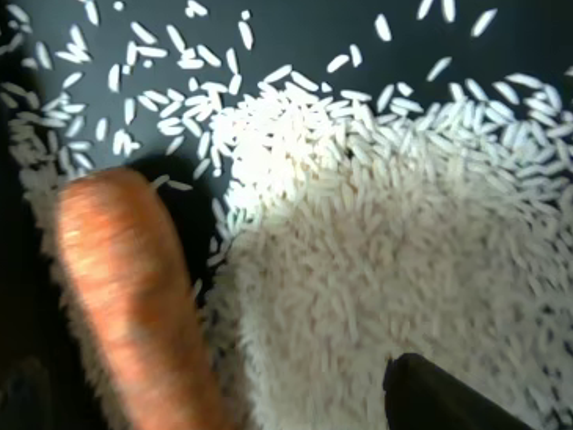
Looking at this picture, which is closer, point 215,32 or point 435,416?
point 435,416

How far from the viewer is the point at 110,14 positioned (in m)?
0.124

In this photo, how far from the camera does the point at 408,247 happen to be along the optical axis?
0.438ft

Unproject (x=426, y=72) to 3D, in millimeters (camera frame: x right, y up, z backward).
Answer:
(32, 34, -125)

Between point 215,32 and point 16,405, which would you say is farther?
point 215,32

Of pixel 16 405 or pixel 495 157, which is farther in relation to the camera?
pixel 495 157

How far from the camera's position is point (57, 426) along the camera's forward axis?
13.6cm

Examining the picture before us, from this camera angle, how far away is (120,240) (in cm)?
10.9

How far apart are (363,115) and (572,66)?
4.7cm

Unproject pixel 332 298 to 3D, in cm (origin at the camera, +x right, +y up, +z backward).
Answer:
(1.1, -2.2, -13.7)

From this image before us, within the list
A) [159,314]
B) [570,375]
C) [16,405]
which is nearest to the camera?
[16,405]

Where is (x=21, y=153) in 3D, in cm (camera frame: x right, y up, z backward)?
(-7.3, 1.7, -13.1)

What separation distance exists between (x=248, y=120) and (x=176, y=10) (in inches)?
1.29

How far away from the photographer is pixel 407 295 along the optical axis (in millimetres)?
136

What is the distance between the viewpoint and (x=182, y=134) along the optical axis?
13.0 centimetres

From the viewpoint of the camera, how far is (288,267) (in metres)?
0.136

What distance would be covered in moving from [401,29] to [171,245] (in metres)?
0.074

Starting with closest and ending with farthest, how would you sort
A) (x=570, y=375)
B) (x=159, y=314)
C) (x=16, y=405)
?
(x=16, y=405), (x=159, y=314), (x=570, y=375)

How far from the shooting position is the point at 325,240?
5.27 inches

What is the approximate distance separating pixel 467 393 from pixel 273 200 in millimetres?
67

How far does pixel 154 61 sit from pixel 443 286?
0.093 meters

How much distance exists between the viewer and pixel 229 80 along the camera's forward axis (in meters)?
0.127

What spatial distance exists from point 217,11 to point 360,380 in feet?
0.336
